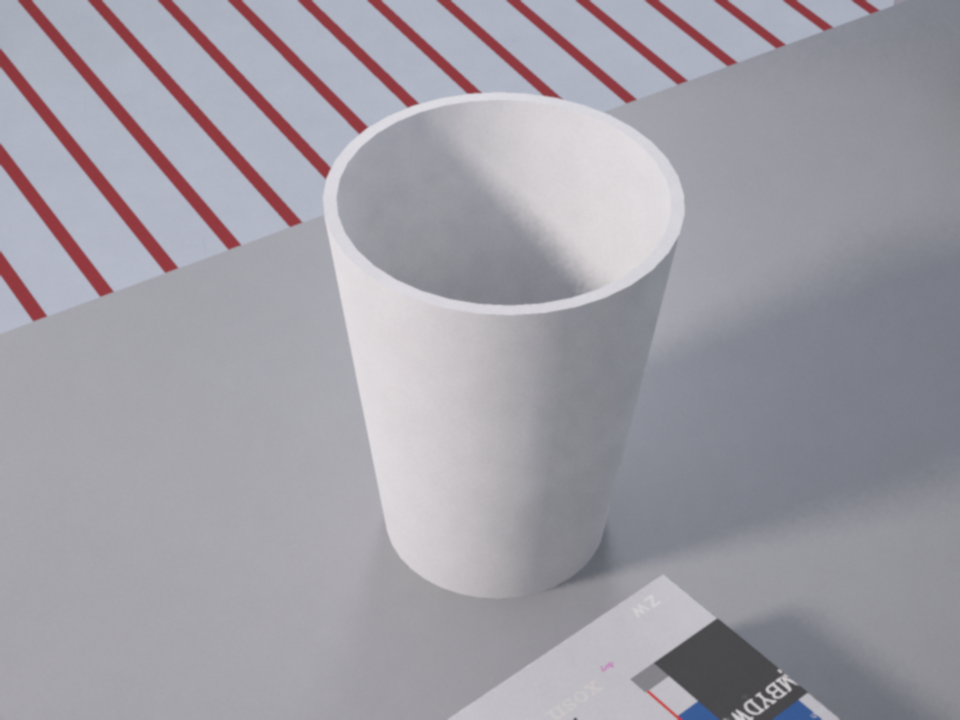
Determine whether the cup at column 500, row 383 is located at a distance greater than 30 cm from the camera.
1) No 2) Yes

2)

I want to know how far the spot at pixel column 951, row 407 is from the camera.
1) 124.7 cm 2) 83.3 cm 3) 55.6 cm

3)

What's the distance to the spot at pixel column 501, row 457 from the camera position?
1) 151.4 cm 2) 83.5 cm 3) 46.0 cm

3)

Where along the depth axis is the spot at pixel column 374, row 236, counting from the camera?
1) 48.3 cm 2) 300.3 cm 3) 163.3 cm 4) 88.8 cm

1)

